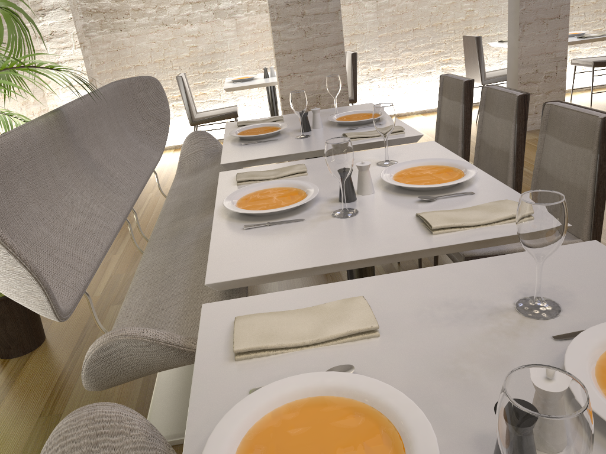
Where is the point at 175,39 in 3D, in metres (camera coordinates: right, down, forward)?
(-1.44, -1.87, 5.92)

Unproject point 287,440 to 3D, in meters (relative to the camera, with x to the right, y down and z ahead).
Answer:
(-0.02, 0.34, 0.75)

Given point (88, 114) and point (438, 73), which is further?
point (438, 73)

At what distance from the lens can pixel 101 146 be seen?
2.62 meters

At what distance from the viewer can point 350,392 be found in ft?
2.67

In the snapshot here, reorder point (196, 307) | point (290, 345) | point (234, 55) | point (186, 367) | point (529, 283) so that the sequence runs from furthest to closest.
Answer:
point (234, 55)
point (186, 367)
point (196, 307)
point (529, 283)
point (290, 345)

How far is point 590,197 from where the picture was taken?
5.99ft

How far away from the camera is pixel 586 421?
0.46m

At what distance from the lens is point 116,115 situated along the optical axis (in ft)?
9.99

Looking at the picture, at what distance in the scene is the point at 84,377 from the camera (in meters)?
1.31

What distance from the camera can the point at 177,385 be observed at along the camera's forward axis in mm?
2079

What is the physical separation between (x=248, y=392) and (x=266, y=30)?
5618 millimetres

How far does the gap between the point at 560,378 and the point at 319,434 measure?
1.19 ft

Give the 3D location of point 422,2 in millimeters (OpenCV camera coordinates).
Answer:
(1385, -2352, 6088)

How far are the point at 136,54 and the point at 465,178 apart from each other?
514 centimetres

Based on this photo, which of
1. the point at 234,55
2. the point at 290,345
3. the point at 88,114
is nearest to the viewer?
the point at 290,345

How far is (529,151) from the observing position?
4534mm

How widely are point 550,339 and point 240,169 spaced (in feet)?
4.96

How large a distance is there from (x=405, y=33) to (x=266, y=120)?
3711mm

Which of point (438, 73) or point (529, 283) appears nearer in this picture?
point (529, 283)

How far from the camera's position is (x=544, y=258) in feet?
3.13

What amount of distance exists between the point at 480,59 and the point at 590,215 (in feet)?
13.4

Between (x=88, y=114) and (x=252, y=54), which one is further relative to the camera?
(x=252, y=54)
